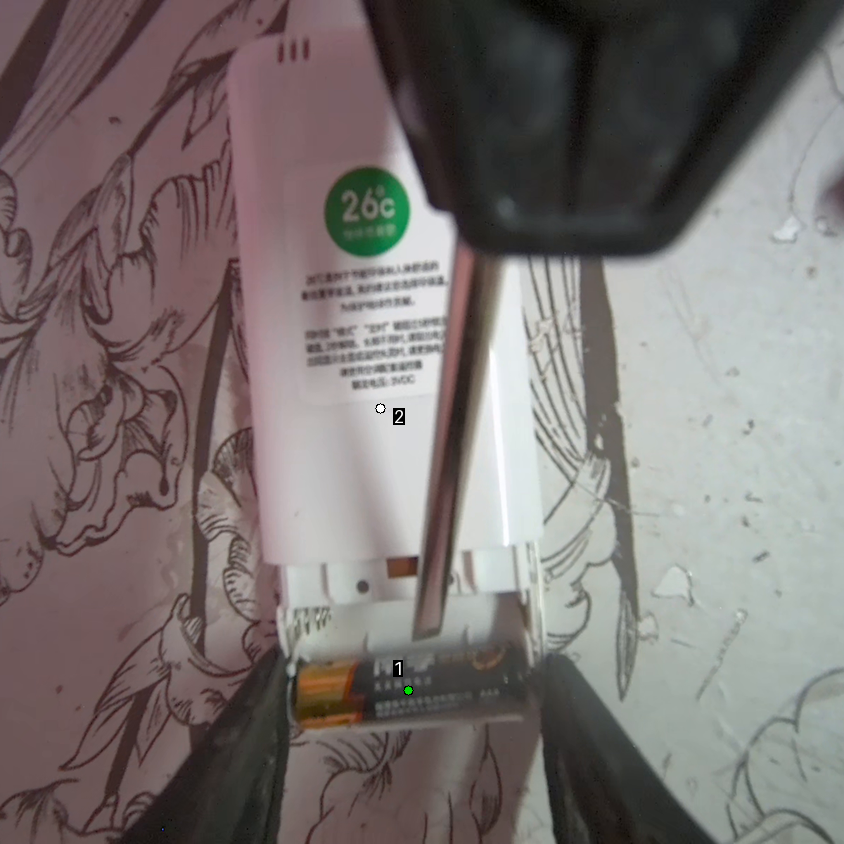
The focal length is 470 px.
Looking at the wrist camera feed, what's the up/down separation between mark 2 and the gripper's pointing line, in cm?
up by 4.9
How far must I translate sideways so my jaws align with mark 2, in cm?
left by 0.5
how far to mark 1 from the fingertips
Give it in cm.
0.7
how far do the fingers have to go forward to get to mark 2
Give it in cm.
1.7
